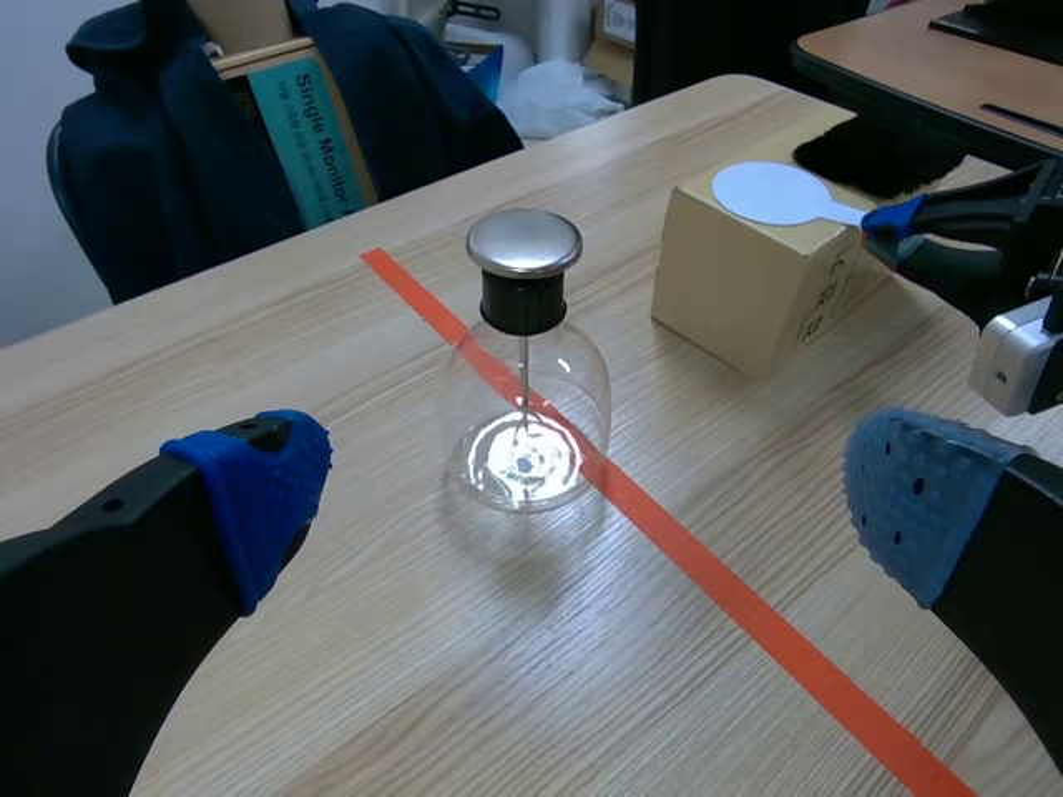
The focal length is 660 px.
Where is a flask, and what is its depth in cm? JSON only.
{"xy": [525, 381], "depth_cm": 31.3}
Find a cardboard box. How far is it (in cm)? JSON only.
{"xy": [748, 289], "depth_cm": 39.5}
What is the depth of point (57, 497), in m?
0.38
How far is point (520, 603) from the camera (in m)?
0.33
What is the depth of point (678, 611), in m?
0.32
